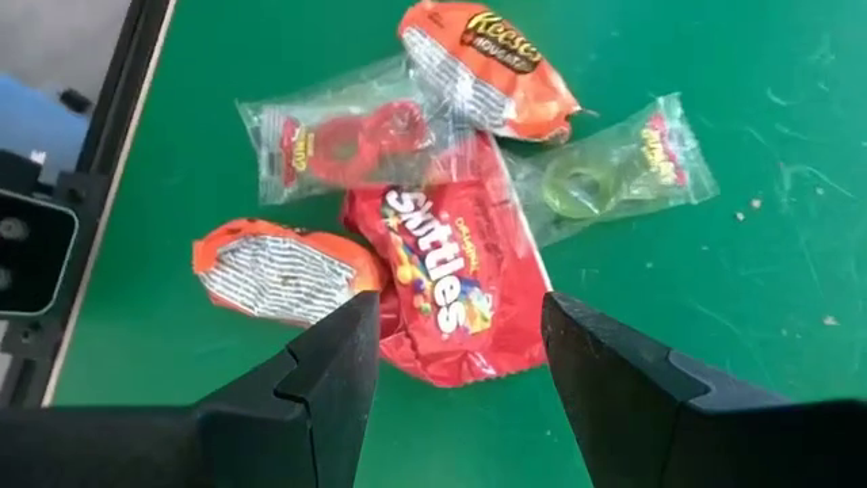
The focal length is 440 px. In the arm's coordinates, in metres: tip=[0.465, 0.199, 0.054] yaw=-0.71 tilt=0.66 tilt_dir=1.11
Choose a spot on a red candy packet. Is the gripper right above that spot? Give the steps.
Red candy packet: at (447, 231)
Going straight down, the gripper lands at: (485, 329)
Error right in the image ≈ -0.011 m
Error up in the image ≈ 0.031 m
Image right, in the arm's axes = (cos(yaw), sin(yaw)) = (cos(-0.71), sin(-0.71)) = (0.758, -0.652)
Image up, in the arm's axes = (-sin(yaw), cos(yaw)) = (0.652, 0.758)
Move = error right × image right + error up × image up = -0.011 × (0.758, -0.652) + 0.031 × (0.652, 0.758) = (0.012, 0.031) m
New position = tip + move = (0.465, 0.199) + (0.012, 0.031) = (0.477, 0.230) m
Distance to move = √(0.012² + 0.031²) = 0.033 m
Lined up (within 0.02 m)? 0.033 ≥ 0.02, so no
